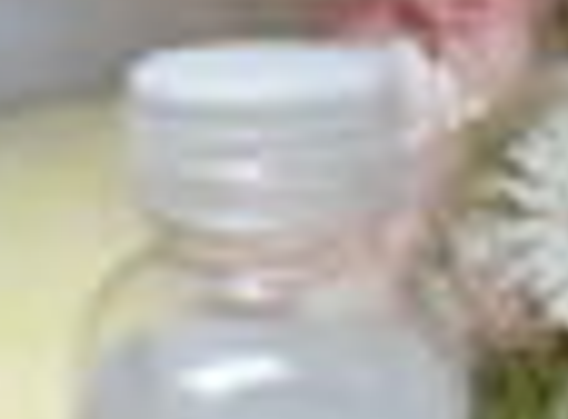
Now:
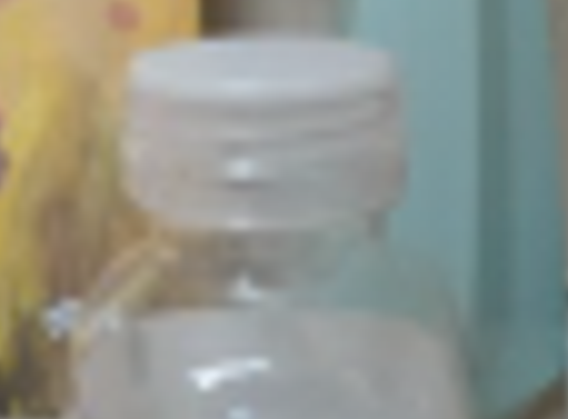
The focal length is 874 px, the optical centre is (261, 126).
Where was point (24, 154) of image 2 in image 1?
out of view
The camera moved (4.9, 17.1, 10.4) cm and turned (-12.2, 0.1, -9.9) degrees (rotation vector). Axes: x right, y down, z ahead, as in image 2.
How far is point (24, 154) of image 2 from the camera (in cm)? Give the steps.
Same point in image 1: out of view, so can't triangulate
Depth by eye ≈ 30.8 cm
